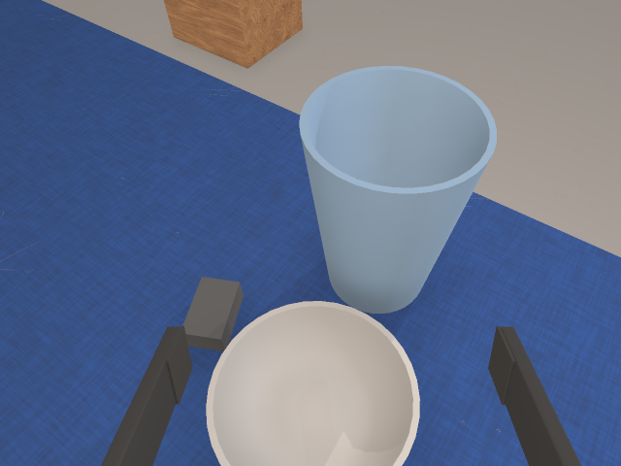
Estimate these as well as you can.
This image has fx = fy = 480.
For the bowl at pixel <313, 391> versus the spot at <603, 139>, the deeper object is the spot at <603, 139>.
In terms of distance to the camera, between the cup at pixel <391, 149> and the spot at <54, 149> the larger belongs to the spot at <54, 149>.
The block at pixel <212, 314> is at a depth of 25.6 cm.
